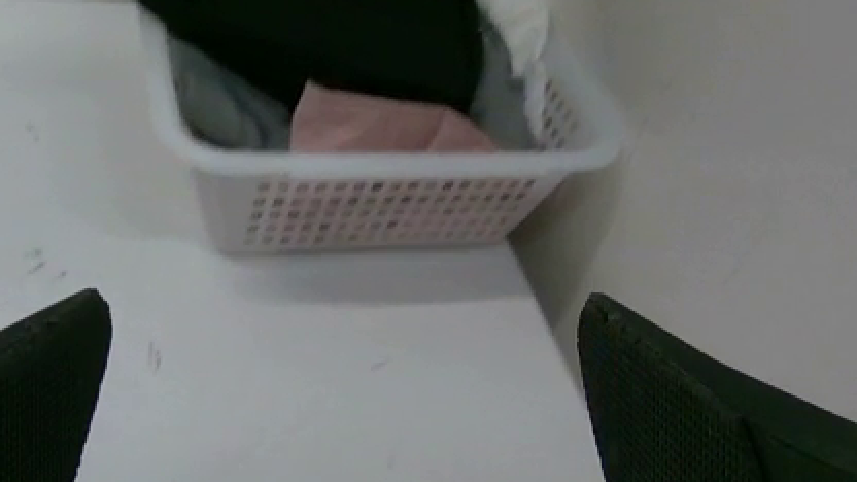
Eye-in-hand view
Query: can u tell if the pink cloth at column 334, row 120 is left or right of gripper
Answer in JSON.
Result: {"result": "left"}
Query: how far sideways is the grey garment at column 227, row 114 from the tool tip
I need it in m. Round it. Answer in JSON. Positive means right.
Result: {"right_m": -0.08}
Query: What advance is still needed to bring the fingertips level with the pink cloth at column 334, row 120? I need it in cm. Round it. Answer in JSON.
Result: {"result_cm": 22}
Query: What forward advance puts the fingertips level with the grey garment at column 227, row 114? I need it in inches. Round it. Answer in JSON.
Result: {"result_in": 10}
